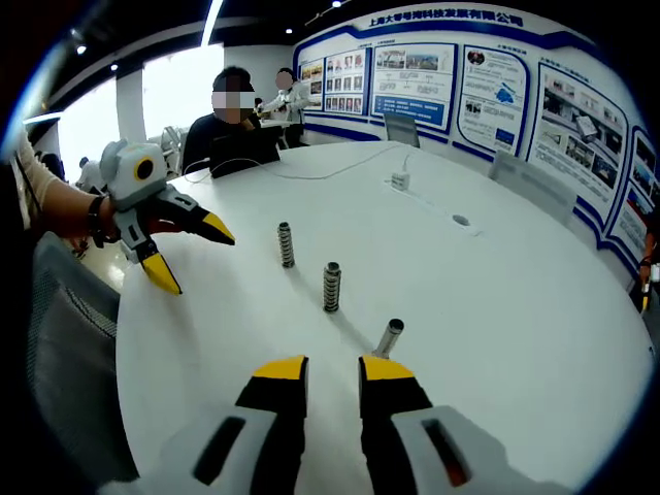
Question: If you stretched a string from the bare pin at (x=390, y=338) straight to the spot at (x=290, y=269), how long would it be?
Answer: 6.2 inches.

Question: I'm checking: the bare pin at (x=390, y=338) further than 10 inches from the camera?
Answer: No.

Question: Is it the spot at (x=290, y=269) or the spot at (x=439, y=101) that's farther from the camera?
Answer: The spot at (x=439, y=101).

